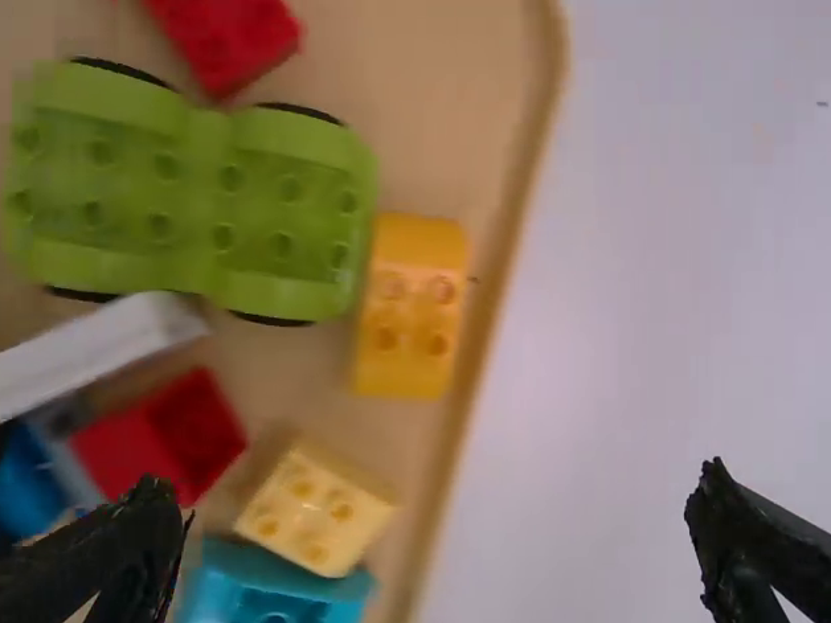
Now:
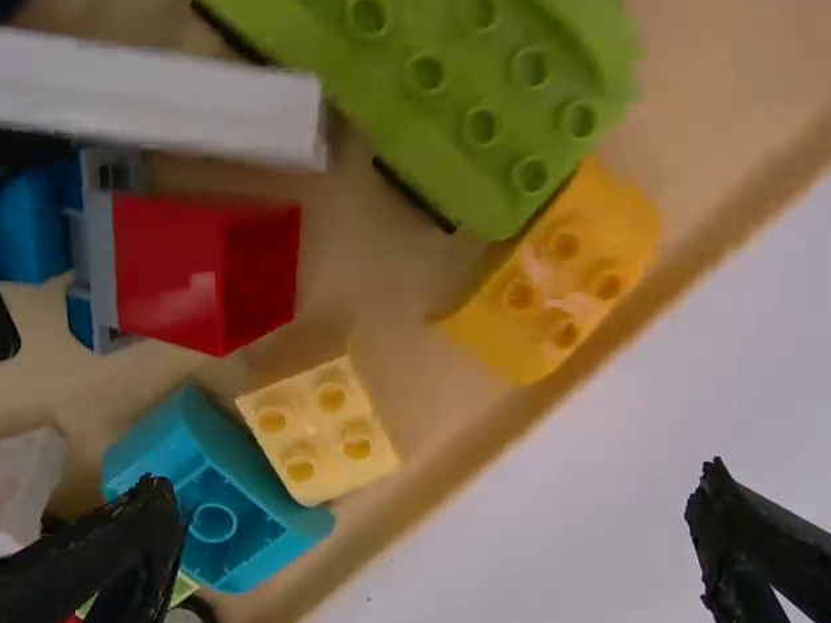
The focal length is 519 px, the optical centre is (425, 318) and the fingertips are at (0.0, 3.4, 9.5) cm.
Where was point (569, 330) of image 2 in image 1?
[438, 339]
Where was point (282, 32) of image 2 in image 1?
[109, 276]
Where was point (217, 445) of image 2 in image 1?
[243, 569]
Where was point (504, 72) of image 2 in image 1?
[273, 203]
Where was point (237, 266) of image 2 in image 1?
[177, 434]
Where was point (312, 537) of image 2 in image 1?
[358, 600]
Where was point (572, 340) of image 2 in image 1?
[446, 345]
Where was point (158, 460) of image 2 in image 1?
[206, 605]
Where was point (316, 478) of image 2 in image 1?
[333, 553]
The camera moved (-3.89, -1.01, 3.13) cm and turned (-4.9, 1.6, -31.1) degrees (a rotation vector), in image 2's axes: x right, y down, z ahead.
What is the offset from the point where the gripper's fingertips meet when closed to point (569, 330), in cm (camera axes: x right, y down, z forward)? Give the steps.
Match in image 1: (438, 339)
Lens distortion: small
With the camera's turn undone = (438, 339) rotated by (4.9, -1.6, 31.1) degrees = (423, 297)
Shift in x = 423 - 569 = -146 px
Pixels from centre = 423 - 425 = -2 px
Depth = (focal length · move right - pixels from centre · move ahead) / shift = (519 · (-3.89) - (-2) · 3.13) / (-146) = (-2018.91 - (-6.26)) / (-146) = -2012.65 / (-146) = 13.8 cm
Right of the camera = (x - centre x) · depth / focal length = (569 - 425) · 13.8 / 519 = 3.8 cm
Down from the camera = (y - centre y) · depth / focal length = (330 - 318) · 13.8 / 519 = 0.3 cm
From the fingertips = (right, down, depth) - fingertips = (3.8, 0.3, 13.8) - (0.0, 3.4, 9.5) = (3.8, -3.1, 4.3) cm
Between the fingers? no
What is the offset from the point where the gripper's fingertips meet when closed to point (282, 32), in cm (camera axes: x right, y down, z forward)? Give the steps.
Match in image 1: (109, 276)
Lens distortion: small
With the camera's turn undone = (109, 276) rotated by (4.9, -1.6, 31.1) degrees = (164, 63)
Shift in x = 164 - 282 = -118 px
Pixels from centre = 164 - 425 = -261 px
Depth = (focal length · move right - pixels from centre · move ahead) / shift = (519 · (-3.89) - (-261) · 3.13) / (-118) = (-2018.91 - (-816.93)) / (-118) = -1201.98 / (-118) = 10.2 cm
Right of the camera = (x - centre x) · depth / focal length = (282 - 425) · 10.2 / 519 = -2.8 cm
Down from the camera = (y - centre y) · depth / focal length = (32 - 318) · 10.2 / 519 = -5.6 cm
From the fingertips = (right, down, depth) - fingertips = (-2.8, -5.6, 10.2) - (0.0, 3.4, 9.5) = (-2.8, -9.0, 0.7) cm
Between the fingers? no
